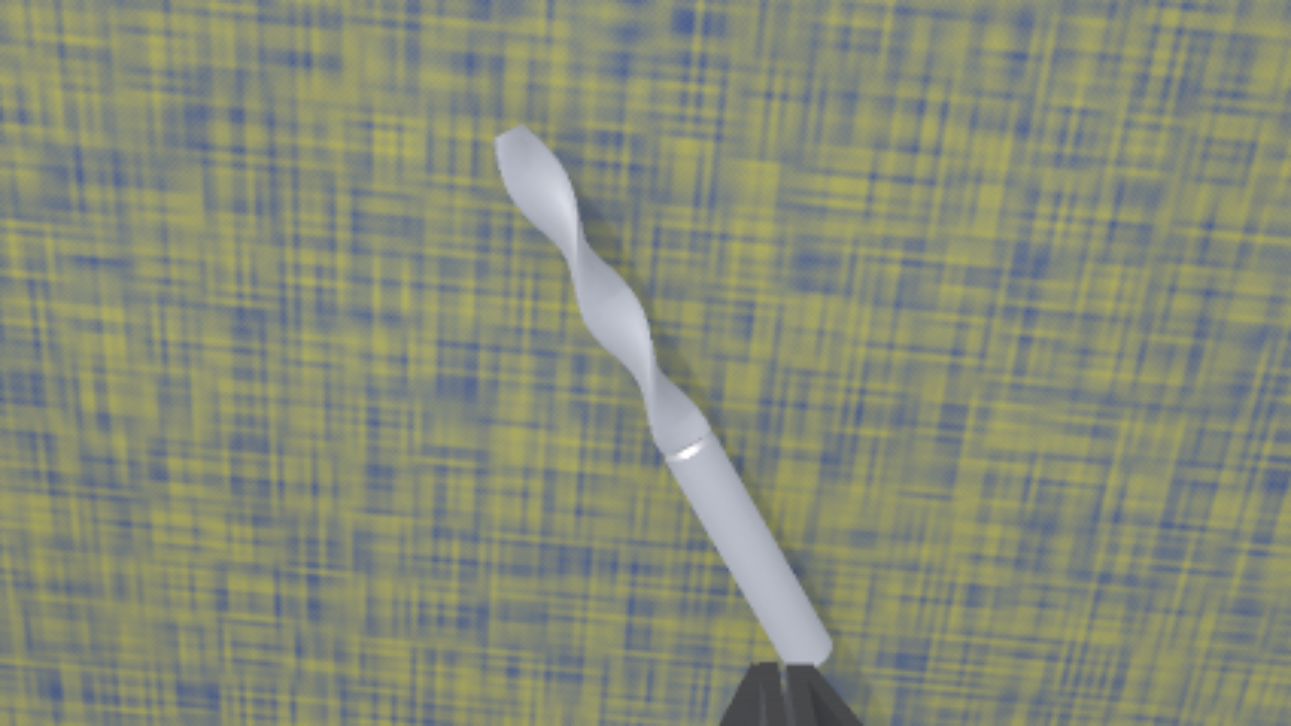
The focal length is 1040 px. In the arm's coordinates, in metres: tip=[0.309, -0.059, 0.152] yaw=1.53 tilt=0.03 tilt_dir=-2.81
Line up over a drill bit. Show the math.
Drill bit: at (666, 402)
Where the gripper would land: (753, 415)
Error right in the picture: about -0.016 m
Error up in the picture: about 0.005 m
Picture right, in the arm's axes = (cos(yaw), sin(yaw)) = (cos(1.53), sin(1.53)) = (0.041, 0.999)
Picture up, in the arm's axes = (-sin(yaw), cos(yaw)) = (-0.999, 0.041)
Move = error right * picture right + error up * picture up = -0.016 * (0.041, 0.999) + 0.005 * (-0.999, 0.041) = (-0.006, -0.016) m
Target = tip + move = (0.309, -0.059) + (-0.006, -0.016) = (0.303, -0.075) m
Distance to move = sqrt((-0.006)^2 + (-0.016)^2) = 0.017 m
Lined up to begin with (within 0.02 m)? 0.017 < 0.02, so yes
